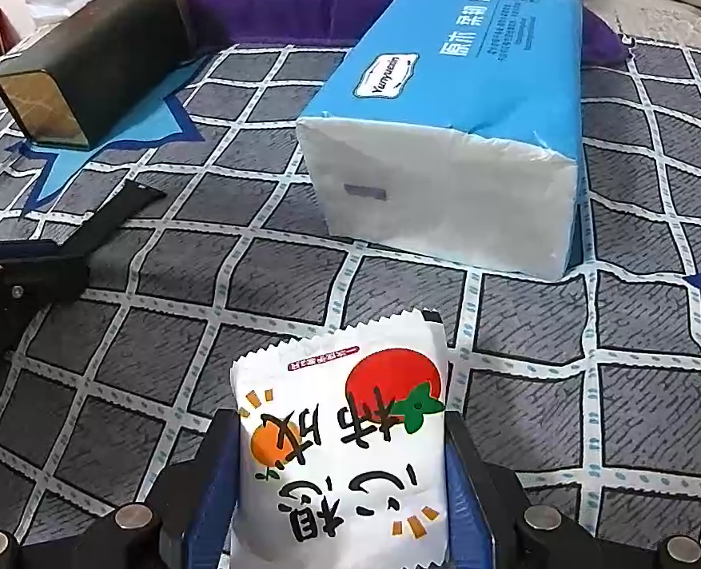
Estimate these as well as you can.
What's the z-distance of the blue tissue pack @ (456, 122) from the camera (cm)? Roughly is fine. ~13 cm
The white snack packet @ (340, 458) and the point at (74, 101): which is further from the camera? The point at (74, 101)
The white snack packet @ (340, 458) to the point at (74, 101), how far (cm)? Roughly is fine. ~25 cm
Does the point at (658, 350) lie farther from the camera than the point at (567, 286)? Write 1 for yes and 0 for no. 0
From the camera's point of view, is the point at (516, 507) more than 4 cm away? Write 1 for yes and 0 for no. 1
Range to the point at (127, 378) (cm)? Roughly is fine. ~16 cm
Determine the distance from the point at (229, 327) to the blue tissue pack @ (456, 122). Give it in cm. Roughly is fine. ~10 cm
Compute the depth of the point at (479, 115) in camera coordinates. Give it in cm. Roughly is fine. ~13 cm
